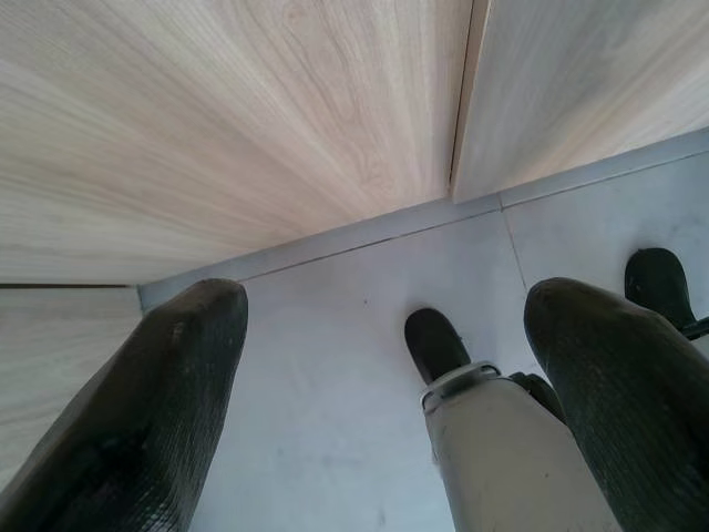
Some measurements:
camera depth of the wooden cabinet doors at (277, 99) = 0.24m
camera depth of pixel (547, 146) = 0.44m
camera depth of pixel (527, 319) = 0.10m
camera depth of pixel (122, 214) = 0.35m
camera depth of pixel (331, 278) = 0.67m
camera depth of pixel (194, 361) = 0.07m
